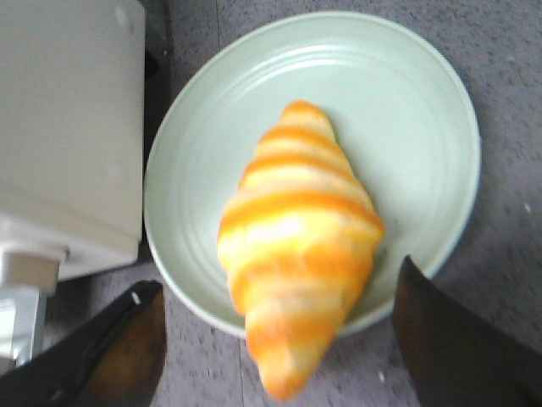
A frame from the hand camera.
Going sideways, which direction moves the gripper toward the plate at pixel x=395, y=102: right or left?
right
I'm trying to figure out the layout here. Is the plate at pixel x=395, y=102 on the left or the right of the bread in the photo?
right
